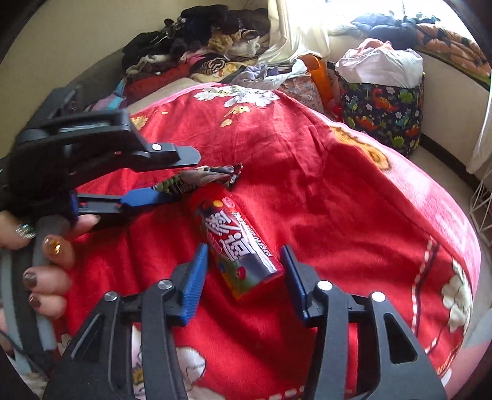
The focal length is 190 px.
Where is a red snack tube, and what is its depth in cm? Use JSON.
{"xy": [246, 264], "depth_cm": 9.8}
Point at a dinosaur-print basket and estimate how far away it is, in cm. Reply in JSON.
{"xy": [388, 113], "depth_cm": 63.2}
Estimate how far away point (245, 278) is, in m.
0.095
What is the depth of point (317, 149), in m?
0.166
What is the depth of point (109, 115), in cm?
7.8
